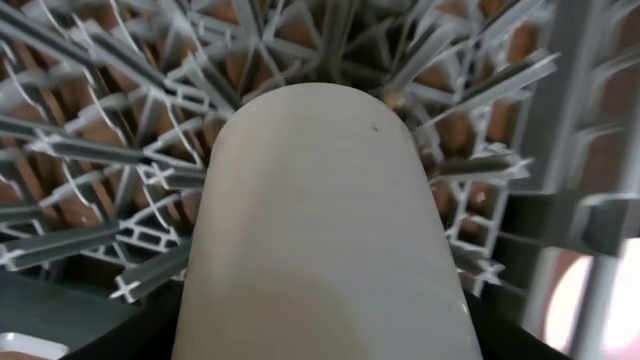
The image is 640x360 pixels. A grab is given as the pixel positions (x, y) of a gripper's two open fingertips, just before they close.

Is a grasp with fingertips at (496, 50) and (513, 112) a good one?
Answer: Yes

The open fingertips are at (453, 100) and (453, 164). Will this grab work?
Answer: No

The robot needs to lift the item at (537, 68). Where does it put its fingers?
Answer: [[480, 78], [533, 85]]

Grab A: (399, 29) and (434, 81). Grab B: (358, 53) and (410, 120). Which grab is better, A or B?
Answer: A

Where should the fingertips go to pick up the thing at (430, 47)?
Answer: [[376, 76], [457, 32]]

